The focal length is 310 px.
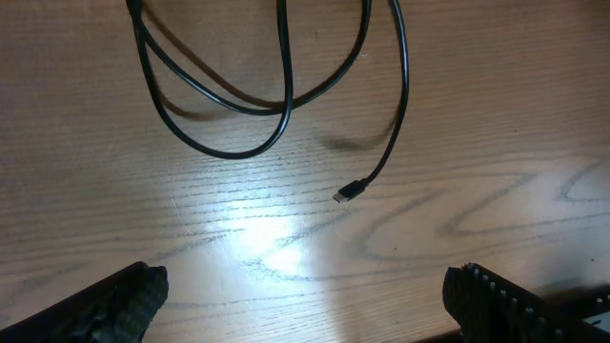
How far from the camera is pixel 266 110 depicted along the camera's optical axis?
0.223m

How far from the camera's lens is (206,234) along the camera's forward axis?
0.249 m

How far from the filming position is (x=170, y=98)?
20.5 centimetres

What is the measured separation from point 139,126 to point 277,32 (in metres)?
0.112

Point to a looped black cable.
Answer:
[352,191]

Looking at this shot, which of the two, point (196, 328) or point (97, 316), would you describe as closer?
point (97, 316)

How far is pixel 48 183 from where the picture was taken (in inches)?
8.10

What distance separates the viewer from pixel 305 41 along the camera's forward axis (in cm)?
21.2

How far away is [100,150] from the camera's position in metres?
0.206

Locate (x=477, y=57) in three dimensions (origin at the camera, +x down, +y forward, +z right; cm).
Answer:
(-9.2, 24.8, 13.8)

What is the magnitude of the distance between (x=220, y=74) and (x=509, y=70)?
0.236 m

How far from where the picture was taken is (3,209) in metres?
0.205

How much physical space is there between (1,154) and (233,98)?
0.149 m

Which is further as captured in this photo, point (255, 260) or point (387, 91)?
point (255, 260)

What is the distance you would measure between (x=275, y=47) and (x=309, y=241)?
0.162 metres

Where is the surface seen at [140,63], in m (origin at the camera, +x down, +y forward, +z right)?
(-0.068, 0.193, -0.105)

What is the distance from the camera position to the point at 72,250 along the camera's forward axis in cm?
22.7

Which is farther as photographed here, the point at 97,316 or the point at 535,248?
the point at 535,248
